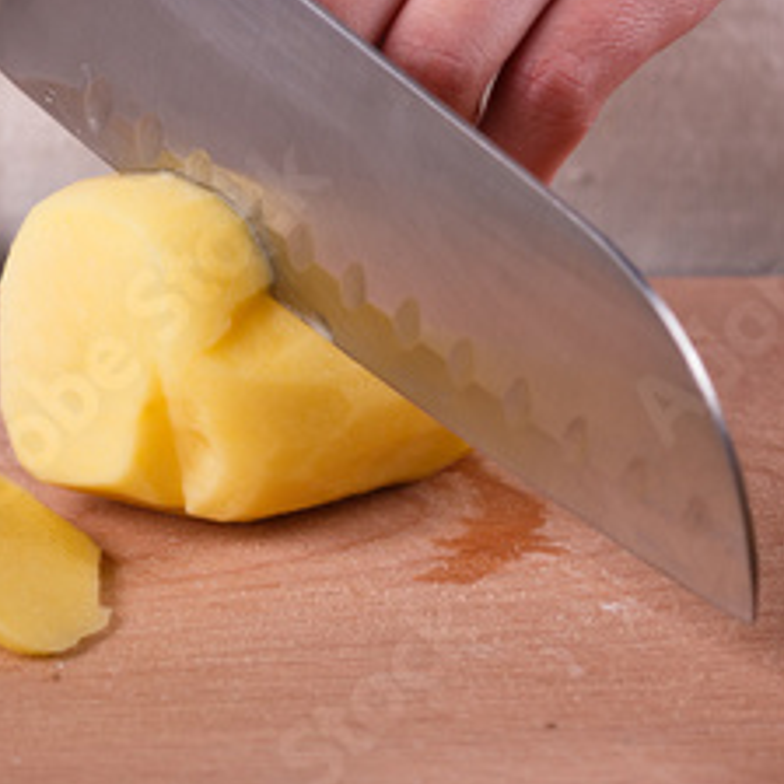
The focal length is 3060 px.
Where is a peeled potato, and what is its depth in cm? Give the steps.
Position in the image: (183, 365)
Opposite edges: (8, 260), (418, 477)
Apparent size = sqrt((418 - 8)**2 + (477 - 260)**2) = 464 px
Real size ~ 7.8 cm
Depth = focal length * real size / apparent size = 3060 * 7.8 / 464 = 51.4 cm
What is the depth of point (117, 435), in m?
0.516
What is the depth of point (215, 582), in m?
0.503
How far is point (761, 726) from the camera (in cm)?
46.8
